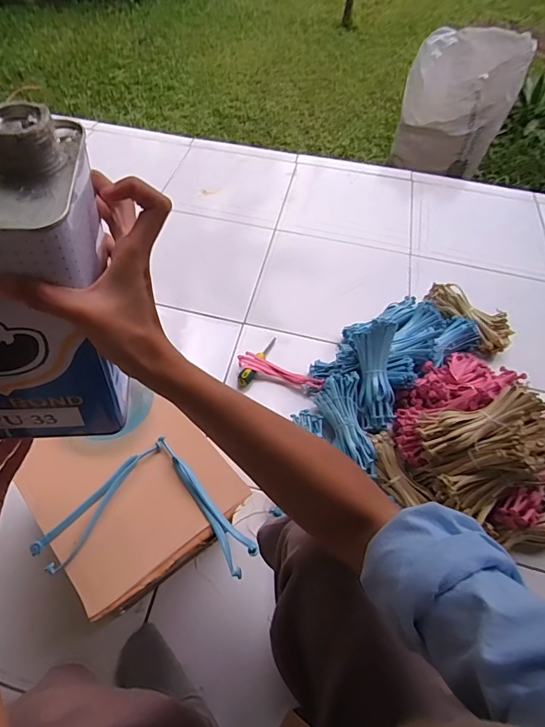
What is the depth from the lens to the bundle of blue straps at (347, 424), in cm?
81.2
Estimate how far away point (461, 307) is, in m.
0.99
